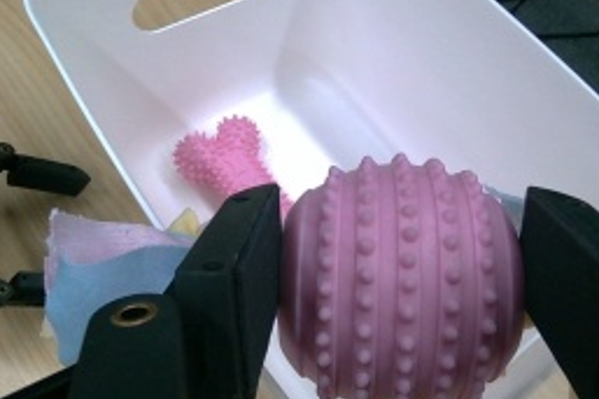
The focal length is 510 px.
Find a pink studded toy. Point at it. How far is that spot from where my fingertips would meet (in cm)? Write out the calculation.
Where the fingertips would meet: pixel (400, 236), depth ≈ 11.2 cm
Pink studded toy: pixel (222, 157), depth ≈ 31.3 cm
Forward = object depth − fingertip depth = 31.3 − 11.2 = 20.1 cm
Right of the fingertips ≈ -9.4 cm
Down from the fingertips ≈ -3.7 cm
Distance = √(forward² + right² + down²) = √(20.1² + (-9.4)² + (-3.7)²) = 22.5 cm
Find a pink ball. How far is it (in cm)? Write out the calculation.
Position in the image: (402, 283)
Opposite edges: (282, 280), (522, 296)
Span in pixels = √((522 − 282)² + (296 − 280)²) = 241 px
Real span ≈ 4.5 cm
Depth = focal length × real span ÷ span in pixels = 510 × 4.5 ÷ 241 = 9.5 cm
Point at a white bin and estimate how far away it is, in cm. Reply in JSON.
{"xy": [588, 127], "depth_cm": 23.0}
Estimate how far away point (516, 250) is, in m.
0.10
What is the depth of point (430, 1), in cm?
26.9
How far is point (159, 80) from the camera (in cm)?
30.9
